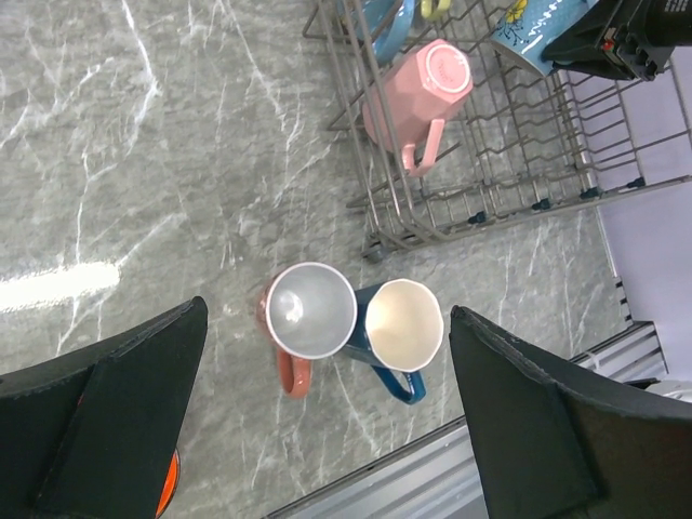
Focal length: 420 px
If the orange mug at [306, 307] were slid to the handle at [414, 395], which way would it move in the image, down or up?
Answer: Down.
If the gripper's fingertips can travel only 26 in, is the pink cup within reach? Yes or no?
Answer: Yes.
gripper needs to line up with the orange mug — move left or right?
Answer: Left.
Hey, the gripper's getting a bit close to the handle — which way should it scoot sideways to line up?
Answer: Right.
